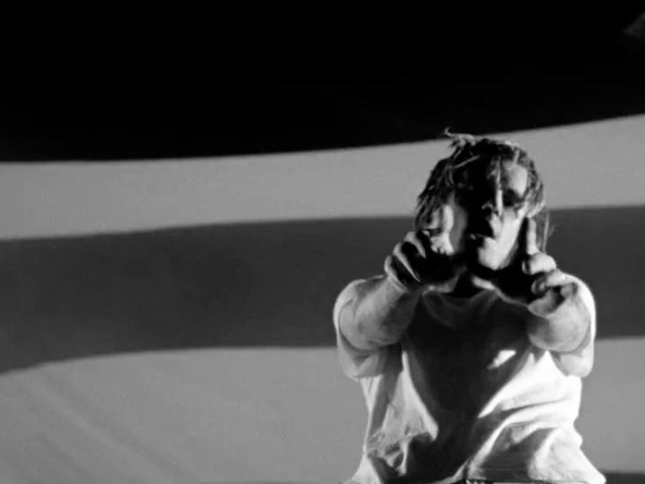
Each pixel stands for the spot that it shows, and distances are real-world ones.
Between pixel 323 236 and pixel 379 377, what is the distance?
1.76 m

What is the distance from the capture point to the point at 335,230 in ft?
11.4

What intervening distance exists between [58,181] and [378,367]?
2.00m

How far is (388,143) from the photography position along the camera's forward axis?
137 inches

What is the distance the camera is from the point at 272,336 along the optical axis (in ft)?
11.1

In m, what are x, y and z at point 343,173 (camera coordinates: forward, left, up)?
(3.51, -0.05, 0.16)

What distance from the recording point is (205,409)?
3326mm

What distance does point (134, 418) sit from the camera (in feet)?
10.9

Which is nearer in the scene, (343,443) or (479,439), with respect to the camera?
(479,439)

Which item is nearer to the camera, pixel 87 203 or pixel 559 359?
pixel 559 359

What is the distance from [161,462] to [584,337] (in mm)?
1812

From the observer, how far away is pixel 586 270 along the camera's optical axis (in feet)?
10.9

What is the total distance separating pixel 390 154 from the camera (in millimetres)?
3491

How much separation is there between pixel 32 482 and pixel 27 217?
64 cm

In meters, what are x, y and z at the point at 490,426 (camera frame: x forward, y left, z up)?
(1.59, -0.19, -0.21)

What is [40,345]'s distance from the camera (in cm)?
341

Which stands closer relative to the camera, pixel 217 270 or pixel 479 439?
pixel 479 439

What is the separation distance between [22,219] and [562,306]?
2.16m

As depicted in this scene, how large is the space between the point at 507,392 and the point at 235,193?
201 centimetres

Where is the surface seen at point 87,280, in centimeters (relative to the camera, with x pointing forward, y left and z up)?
(349, 55, -9)

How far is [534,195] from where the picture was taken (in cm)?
176
